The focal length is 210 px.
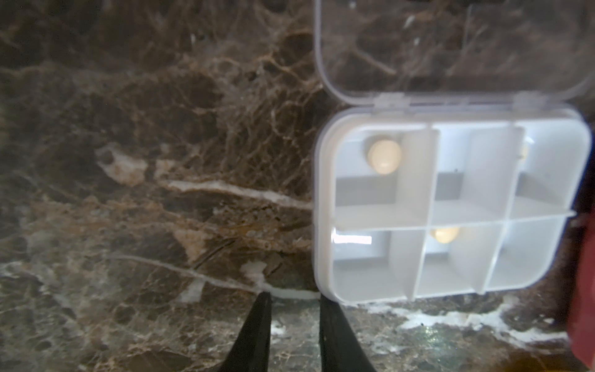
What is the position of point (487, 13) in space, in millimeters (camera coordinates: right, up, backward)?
(66, 56, -72)

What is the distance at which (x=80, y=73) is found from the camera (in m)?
0.066

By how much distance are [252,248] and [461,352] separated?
0.433ft

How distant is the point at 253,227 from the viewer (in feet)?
0.282

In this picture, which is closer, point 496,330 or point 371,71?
point 371,71

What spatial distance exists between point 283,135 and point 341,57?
3.2cm

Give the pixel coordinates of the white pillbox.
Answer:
[450,206]

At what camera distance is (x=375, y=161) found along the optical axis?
8.0cm

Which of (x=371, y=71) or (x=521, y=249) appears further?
(x=521, y=249)

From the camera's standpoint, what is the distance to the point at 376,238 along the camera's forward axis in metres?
0.092

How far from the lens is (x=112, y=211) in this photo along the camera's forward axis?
80mm

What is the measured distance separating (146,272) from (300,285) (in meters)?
0.066

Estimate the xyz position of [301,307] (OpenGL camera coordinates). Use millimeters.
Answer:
(4, -54, -99)

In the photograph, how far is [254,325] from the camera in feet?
0.241

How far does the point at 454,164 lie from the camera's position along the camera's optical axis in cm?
8.5

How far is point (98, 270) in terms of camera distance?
8.6cm

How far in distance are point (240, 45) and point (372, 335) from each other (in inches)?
5.32

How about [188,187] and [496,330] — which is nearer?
[188,187]
